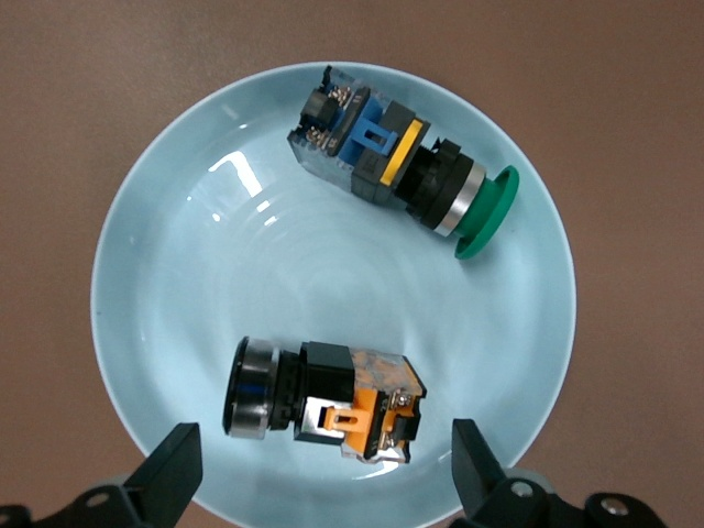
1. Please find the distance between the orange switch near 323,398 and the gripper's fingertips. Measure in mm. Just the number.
32
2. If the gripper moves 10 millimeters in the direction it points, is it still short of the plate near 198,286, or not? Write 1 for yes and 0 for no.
1
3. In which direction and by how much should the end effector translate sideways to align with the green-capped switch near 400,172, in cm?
right 2.5
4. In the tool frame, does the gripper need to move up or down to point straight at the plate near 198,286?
up
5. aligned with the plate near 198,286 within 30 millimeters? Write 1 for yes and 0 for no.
0
